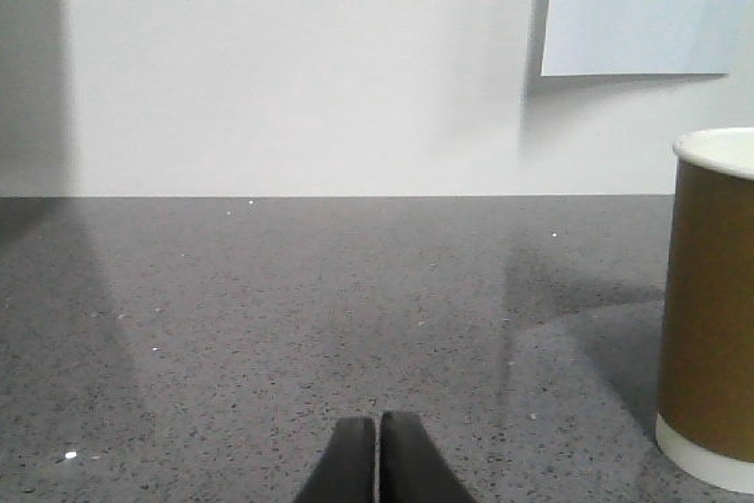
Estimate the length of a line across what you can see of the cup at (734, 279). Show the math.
Physical size ~ 14.2 cm
Endpoints: (734, 128), (734, 490)
Size in pixels = 490 - 128 = 362 px
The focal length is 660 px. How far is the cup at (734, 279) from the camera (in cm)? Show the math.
Distance = focal length * physical size / size in pixels = 660 * 14.2 / 362 = 25.9 cm
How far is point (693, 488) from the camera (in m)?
0.255
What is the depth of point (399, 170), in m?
0.637
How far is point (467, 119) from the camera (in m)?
0.620
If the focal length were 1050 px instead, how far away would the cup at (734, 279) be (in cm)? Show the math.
Distance = focal length * physical size / size in pixels = 1050 * 14.2 / 362 = 41.2 cm
